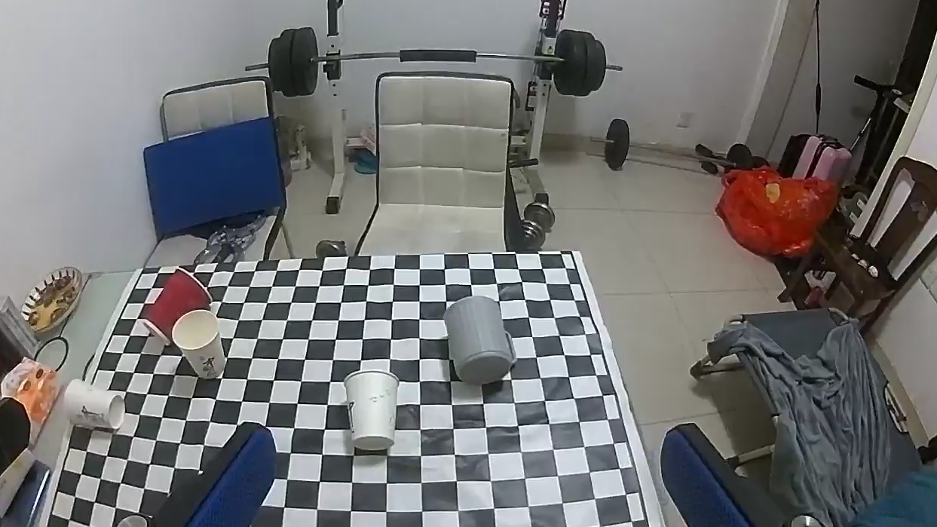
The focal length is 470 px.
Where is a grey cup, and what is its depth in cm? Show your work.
Location: (481, 345)
Edges: (466, 297), (490, 382)
Size in pixels = sqrt((490 - 466)**2 + (382 - 297)**2) = 88 px
Real size ~ 13.0 cm
Depth = focal length * real size / size in pixels = 470 * 13.0 / 88 = 69.4 cm
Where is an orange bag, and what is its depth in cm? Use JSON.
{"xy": [770, 212], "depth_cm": 199.9}
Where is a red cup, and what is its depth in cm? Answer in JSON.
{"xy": [184, 294], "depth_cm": 68.7}
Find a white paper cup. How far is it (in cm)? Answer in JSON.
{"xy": [87, 406], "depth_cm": 52.6}
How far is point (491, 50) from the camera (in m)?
2.231
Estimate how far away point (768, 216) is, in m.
2.017
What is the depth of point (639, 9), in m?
2.102
